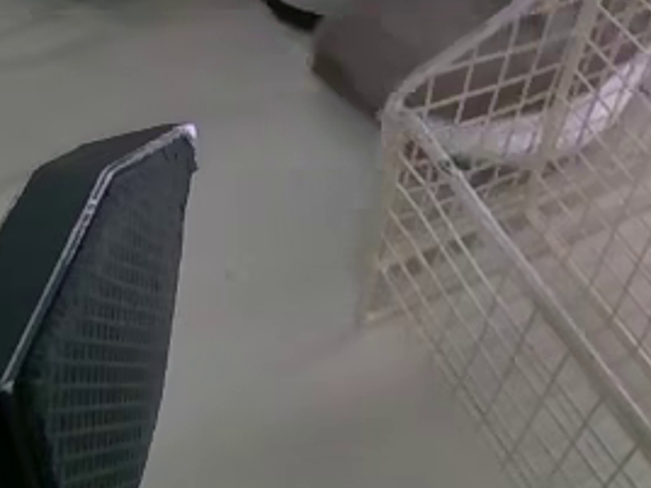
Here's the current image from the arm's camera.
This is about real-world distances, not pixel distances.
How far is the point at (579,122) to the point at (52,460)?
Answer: Roughly 0.312 m in a straight line.
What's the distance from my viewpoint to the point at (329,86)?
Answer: Somewhere near 0.399 m.
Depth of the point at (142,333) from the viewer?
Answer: I'd say 0.087 m.
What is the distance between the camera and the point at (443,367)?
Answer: It's roughly 0.314 m from the lens.
